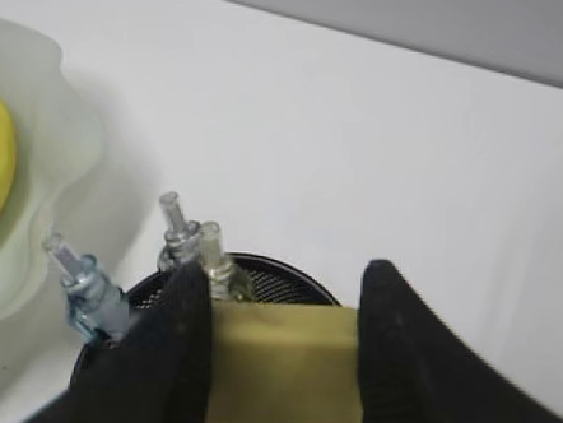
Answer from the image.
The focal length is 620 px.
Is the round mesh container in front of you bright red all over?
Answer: No, it's black.
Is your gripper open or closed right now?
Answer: My gripper is partly open, with a yellowish-tan block between its fingers.
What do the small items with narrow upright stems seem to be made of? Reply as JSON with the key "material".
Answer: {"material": "glass or clear plastic"}
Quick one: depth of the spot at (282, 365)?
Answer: About 11.5 cm
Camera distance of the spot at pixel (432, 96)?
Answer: About 33.7 cm
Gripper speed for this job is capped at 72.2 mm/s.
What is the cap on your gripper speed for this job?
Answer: My gripper speed is capped at 72.2 mm/s.
